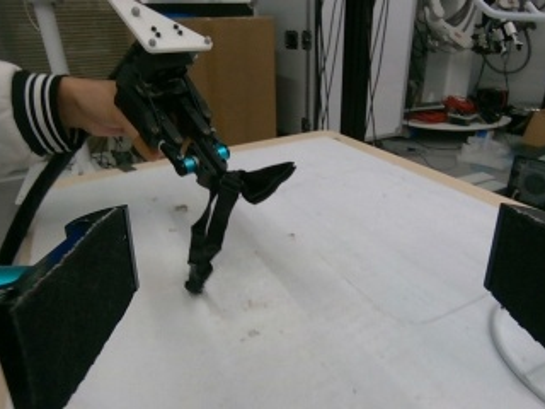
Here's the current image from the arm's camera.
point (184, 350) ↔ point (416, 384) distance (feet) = 0.5
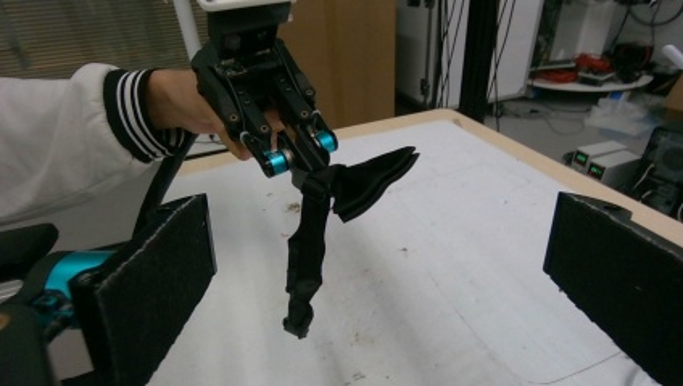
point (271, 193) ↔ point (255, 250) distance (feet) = 0.4
